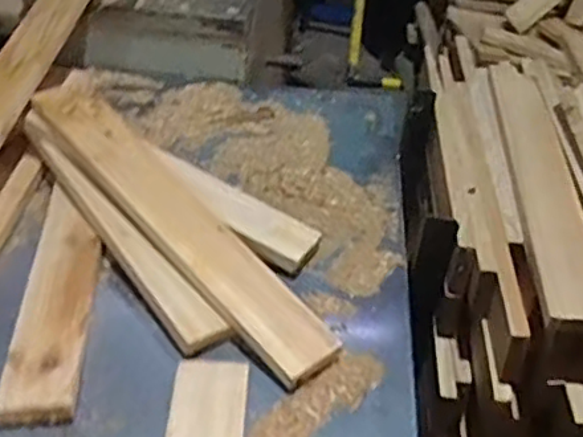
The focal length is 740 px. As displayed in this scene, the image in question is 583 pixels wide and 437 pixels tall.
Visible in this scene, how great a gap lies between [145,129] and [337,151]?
29.4 cm

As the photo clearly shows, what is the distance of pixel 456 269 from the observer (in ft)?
2.762

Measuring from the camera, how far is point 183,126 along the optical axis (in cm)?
113.2

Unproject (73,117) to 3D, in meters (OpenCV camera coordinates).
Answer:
(-0.270, -0.126, 0.936)

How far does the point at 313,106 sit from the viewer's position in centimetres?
120.2

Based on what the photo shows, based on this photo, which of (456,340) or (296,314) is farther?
(456,340)

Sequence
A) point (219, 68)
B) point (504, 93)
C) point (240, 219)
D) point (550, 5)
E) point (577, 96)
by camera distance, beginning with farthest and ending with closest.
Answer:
point (550, 5) → point (219, 68) → point (504, 93) → point (577, 96) → point (240, 219)

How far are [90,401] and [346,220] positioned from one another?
39.6cm

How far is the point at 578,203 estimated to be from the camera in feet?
2.950

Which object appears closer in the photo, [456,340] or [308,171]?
[456,340]

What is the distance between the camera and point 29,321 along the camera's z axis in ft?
2.503

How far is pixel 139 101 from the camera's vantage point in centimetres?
118.7

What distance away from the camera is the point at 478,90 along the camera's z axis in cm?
113.6

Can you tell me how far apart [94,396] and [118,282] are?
0.521ft

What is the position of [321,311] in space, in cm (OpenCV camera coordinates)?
(3.4, 10.5, 83.7)

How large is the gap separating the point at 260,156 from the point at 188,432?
0.492 meters

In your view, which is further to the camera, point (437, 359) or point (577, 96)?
point (577, 96)

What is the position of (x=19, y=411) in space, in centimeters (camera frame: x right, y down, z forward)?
(-24.5, 17.4, 68.2)

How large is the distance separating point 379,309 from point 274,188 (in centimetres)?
24.6

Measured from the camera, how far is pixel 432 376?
89.1cm

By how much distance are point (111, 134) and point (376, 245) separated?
0.358m

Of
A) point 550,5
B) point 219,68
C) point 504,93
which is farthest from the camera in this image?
point 550,5

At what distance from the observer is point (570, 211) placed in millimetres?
887
